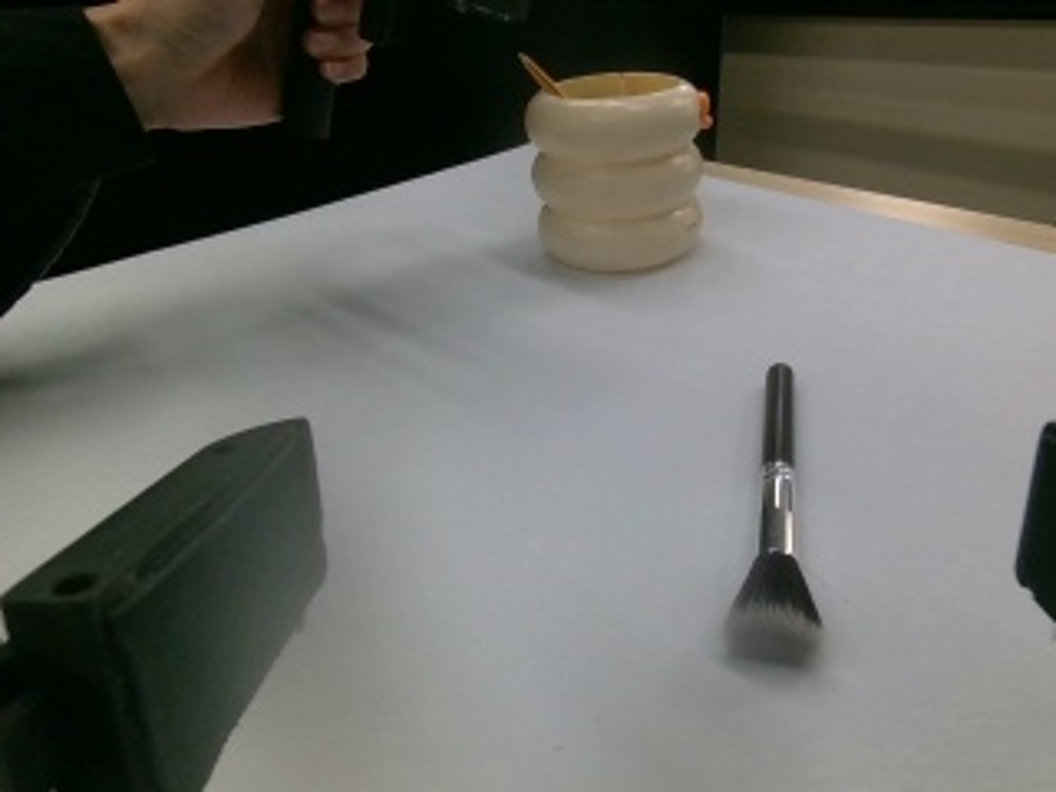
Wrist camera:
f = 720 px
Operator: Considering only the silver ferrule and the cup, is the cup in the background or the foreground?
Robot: the background
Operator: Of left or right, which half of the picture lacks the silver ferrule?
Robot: left
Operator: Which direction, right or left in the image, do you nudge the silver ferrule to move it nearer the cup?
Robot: left
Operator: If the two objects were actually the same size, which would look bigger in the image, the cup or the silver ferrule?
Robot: the silver ferrule
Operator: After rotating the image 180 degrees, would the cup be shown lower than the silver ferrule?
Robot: yes
